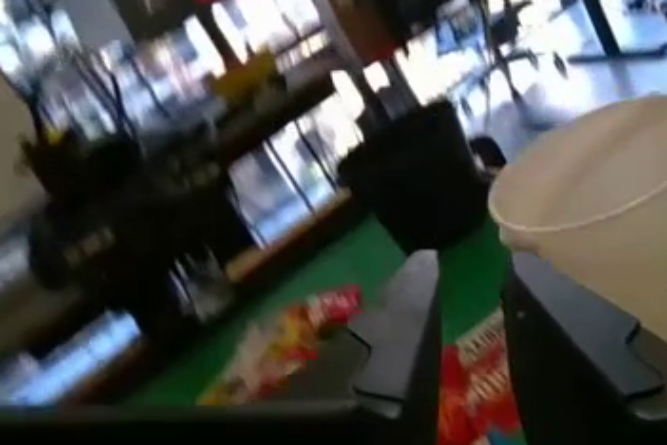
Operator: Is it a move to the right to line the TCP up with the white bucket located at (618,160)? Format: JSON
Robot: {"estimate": true}
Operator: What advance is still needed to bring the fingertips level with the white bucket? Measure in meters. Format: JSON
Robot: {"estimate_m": 0.33}
